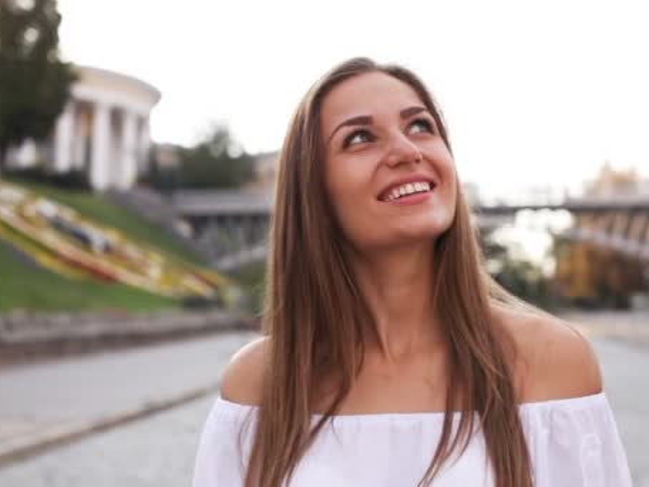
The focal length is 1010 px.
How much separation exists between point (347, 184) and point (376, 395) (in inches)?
17.6

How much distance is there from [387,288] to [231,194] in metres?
64.9

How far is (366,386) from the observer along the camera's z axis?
2133 millimetres

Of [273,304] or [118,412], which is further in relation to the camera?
[118,412]

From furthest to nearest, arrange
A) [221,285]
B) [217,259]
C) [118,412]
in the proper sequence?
[217,259] → [221,285] → [118,412]

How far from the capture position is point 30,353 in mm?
18589

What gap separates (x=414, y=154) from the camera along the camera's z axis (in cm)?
207

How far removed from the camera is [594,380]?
2053 millimetres

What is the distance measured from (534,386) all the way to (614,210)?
52.6m

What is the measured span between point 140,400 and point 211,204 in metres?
51.1

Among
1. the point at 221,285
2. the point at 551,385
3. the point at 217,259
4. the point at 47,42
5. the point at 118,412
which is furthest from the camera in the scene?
the point at 217,259

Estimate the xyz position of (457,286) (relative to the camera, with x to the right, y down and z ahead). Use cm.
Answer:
(28, 9, 215)

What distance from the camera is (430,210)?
207 cm

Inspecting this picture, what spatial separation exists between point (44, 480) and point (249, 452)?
5.90 m

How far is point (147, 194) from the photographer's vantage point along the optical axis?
64.6m

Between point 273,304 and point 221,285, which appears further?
point 221,285

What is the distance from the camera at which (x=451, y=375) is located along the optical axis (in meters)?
2.07

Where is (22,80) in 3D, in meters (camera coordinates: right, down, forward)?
(-10.88, -5.86, 36.68)

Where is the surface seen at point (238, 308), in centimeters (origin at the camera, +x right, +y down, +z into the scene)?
(-346, 260, 4075)

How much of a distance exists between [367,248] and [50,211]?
1762 inches

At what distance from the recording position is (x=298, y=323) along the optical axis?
87.5 inches

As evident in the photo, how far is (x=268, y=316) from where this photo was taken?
2315mm

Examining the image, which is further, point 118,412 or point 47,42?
point 47,42
